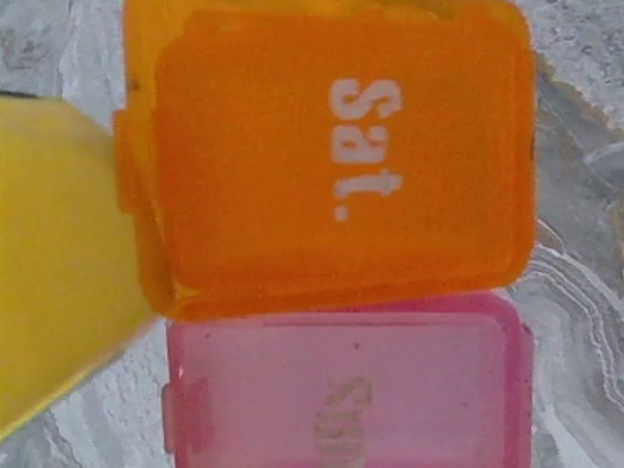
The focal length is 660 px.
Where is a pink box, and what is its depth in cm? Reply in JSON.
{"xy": [379, 419], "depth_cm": 7.3}
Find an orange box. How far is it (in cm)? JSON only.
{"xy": [327, 139], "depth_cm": 6.6}
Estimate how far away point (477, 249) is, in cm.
6.8
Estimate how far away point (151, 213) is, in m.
0.06
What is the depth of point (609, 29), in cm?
19.8
